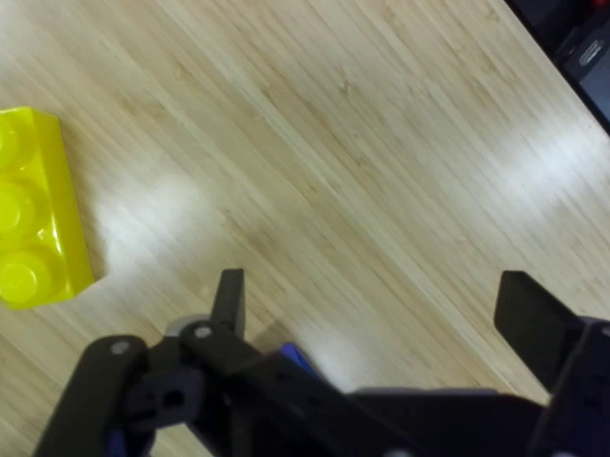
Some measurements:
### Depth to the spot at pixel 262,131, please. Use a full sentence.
The camera is separated from the spot at pixel 262,131 by 0.270 meters.

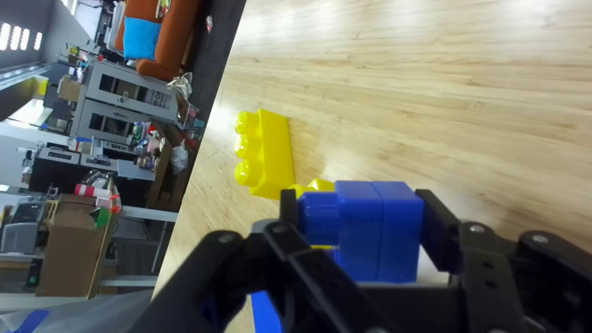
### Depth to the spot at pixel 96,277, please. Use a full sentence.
The camera is separated from the spot at pixel 96,277 by 2.048 meters.

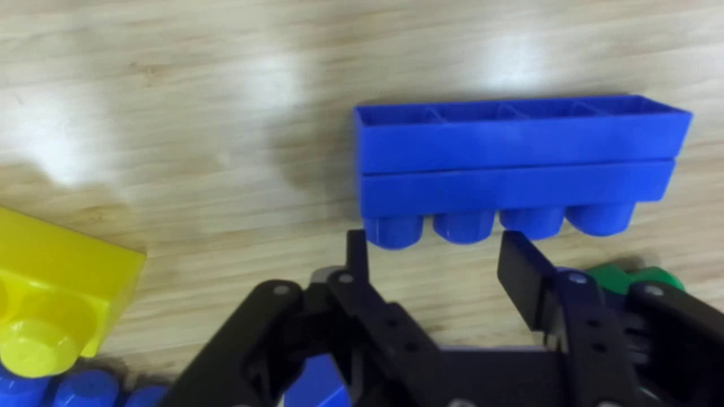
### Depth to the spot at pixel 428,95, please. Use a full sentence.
The camera is separated from the spot at pixel 428,95 by 0.177 meters.

